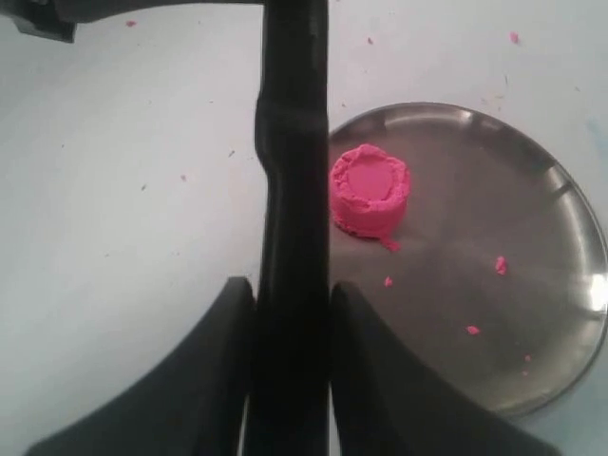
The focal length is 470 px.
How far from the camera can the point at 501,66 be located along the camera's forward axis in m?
0.490

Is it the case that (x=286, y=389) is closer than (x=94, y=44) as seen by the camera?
Yes

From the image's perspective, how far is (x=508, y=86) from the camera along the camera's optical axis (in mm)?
476

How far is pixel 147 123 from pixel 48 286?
16.4 cm

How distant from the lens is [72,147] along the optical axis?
16.36 inches

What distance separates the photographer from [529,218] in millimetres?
393

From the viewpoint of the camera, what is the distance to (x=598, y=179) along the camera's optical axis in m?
0.425

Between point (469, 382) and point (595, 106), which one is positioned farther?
point (595, 106)

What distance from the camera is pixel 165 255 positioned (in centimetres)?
37.1

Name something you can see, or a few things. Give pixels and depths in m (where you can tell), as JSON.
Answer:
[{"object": "dough", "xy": [370, 190]}, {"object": "knife", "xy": [295, 171], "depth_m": 0.124}]

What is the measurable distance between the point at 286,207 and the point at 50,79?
0.425 metres

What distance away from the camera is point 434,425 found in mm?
65

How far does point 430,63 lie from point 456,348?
293 mm

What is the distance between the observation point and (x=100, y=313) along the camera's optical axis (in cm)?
34.7

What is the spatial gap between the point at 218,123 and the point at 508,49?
1.042 feet

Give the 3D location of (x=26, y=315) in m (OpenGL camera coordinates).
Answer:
(-0.201, -0.079, -0.344)

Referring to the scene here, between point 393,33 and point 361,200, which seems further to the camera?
point 393,33

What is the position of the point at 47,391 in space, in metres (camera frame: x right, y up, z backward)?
(-0.173, -0.125, -0.320)
